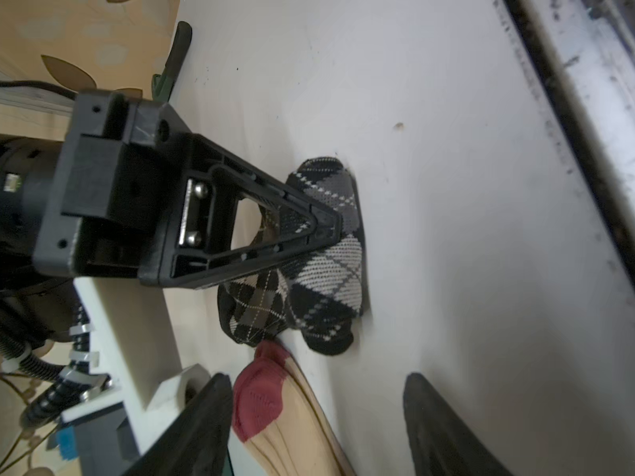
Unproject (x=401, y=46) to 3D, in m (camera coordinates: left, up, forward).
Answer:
(-0.040, 0.085, 0.125)

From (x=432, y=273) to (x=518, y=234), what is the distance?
0.115 ft

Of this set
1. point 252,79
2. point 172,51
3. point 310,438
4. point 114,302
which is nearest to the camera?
point 114,302

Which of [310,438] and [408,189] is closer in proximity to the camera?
[408,189]

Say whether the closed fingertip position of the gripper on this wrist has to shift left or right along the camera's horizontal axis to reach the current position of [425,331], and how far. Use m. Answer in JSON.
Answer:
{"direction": "right", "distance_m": 0.049}

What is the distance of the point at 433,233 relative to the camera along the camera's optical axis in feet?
0.380

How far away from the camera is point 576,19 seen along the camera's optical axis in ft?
0.258

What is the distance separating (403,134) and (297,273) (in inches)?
3.14

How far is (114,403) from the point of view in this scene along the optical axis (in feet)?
0.370

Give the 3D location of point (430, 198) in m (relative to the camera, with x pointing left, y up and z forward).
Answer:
(-0.050, 0.016, 0.116)

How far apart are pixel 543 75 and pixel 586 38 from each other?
0.011m

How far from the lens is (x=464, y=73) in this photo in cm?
10.4

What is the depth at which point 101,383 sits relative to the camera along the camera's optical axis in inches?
5.45

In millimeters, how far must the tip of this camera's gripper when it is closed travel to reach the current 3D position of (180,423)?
44

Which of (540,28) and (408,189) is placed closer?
(540,28)

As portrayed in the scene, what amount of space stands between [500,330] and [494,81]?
85 millimetres

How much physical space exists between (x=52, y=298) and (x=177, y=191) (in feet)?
0.399

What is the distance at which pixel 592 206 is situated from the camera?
0.256 ft

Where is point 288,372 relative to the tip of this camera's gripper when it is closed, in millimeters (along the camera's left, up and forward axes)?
(21, -43, 104)

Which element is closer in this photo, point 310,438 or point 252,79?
point 310,438

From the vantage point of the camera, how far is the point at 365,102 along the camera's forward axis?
0.467ft

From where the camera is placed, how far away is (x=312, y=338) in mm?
131

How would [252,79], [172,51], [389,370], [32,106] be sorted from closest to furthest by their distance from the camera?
1. [389,370]
2. [252,79]
3. [172,51]
4. [32,106]

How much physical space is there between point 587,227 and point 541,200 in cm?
1.4

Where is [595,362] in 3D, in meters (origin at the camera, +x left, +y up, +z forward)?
(-0.083, -0.035, 0.078)

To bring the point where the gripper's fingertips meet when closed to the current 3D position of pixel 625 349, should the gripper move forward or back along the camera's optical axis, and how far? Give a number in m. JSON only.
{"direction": "back", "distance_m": 0.020}

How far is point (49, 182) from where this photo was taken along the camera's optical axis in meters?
0.112
